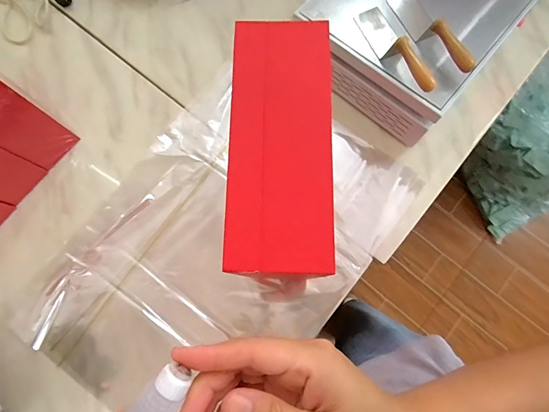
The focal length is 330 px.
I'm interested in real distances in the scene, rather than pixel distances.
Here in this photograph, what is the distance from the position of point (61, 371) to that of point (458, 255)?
134.4cm

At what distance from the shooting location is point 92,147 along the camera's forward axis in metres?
0.67

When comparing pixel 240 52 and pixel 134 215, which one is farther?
pixel 134 215

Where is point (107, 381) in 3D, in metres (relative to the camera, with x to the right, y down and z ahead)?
(-0.295, 0.310, 0.581)

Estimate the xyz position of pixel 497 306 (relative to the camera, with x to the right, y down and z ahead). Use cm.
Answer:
(87.4, 39.4, 128.3)

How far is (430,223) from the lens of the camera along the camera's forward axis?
133.5 centimetres

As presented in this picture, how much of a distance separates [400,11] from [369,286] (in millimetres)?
975

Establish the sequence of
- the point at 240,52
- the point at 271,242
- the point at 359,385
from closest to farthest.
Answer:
1. the point at 359,385
2. the point at 271,242
3. the point at 240,52

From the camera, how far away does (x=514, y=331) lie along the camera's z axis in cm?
125.7

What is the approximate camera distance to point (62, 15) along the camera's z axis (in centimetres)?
74.7

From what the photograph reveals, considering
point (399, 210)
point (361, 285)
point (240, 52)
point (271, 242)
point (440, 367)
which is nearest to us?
point (271, 242)

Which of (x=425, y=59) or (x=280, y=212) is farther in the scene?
(x=425, y=59)

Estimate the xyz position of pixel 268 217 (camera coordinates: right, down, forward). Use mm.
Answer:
(-5, 10, 278)

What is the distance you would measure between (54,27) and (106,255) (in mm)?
545

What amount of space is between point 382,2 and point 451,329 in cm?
119.0

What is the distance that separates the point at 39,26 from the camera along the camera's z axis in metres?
0.74

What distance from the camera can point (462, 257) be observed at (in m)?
1.32

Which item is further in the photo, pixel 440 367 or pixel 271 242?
pixel 440 367

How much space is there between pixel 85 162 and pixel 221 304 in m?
0.40

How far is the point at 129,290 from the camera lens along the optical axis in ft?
2.00

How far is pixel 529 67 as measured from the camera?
0.69m

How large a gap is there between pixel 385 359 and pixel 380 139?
0.41m

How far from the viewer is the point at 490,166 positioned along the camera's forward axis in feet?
3.87
